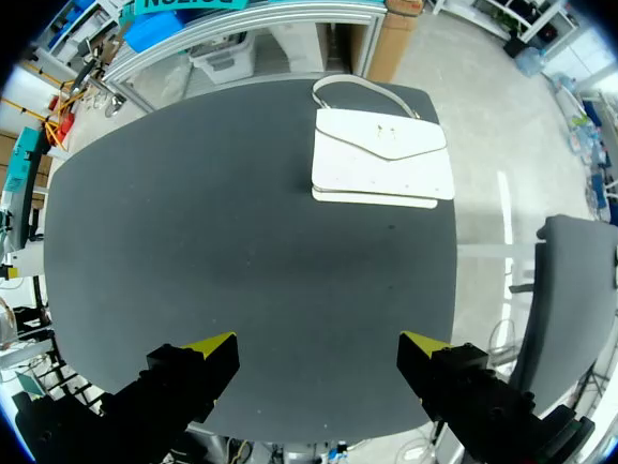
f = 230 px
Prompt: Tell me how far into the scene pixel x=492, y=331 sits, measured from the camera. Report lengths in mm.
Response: 964

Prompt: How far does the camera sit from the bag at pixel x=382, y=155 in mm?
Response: 271

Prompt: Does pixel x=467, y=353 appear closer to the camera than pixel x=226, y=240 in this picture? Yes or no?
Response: Yes

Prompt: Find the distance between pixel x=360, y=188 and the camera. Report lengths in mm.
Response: 269

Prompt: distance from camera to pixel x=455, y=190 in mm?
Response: 1054

